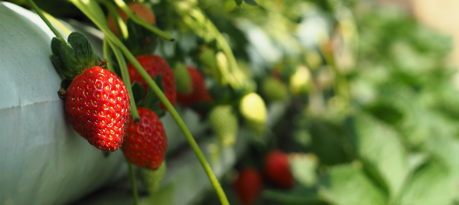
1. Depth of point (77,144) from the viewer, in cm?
28.6 centimetres
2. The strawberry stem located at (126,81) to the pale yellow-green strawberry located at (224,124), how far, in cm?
13.1 centimetres
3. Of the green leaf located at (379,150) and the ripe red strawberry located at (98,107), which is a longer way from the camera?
the green leaf
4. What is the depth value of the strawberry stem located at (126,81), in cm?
26.7 centimetres
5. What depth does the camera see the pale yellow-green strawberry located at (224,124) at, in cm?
38.6 centimetres
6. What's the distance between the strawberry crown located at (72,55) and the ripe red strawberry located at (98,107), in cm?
3.1 centimetres
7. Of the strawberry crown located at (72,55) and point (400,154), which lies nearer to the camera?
the strawberry crown located at (72,55)
